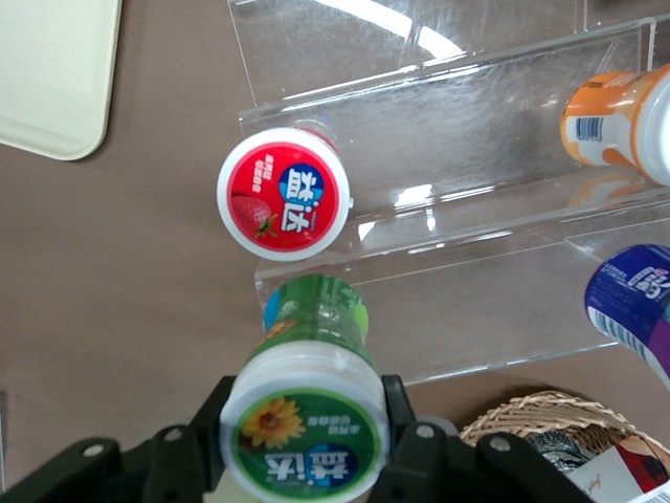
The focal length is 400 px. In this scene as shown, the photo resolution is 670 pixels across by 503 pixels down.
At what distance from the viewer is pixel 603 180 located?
0.723 ft

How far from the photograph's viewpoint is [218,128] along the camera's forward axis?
0.317 meters

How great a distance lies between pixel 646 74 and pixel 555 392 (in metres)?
0.304

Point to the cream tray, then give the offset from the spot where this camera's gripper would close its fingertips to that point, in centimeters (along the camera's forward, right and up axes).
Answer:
[52, 74], offset (14.8, -20.8, 18.8)

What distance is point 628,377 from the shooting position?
1.277 ft

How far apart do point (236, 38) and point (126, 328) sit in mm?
269

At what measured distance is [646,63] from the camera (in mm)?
301

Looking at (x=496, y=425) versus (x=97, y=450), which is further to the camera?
(x=496, y=425)

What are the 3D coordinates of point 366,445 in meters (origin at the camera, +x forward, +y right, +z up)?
(0.122, 0.008, -0.059)

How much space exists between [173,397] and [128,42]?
1.030ft

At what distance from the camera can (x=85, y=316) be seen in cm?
36.6

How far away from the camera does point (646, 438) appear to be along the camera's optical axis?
1.051 ft

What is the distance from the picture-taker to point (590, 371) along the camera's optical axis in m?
0.387

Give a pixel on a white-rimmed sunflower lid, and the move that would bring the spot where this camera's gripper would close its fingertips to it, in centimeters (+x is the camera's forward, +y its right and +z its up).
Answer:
(305, 436), offset (-3.4, -0.1, -0.2)

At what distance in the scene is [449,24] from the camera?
294 millimetres

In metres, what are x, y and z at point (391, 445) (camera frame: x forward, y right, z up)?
(0.121, 0.016, -0.059)

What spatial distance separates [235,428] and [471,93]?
28.9 centimetres

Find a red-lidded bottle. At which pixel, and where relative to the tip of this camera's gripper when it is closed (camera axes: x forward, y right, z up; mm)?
[285, 194], offset (7, -12, 76)

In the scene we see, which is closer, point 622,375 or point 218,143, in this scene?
point 218,143

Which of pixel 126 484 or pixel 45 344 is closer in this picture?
pixel 126 484
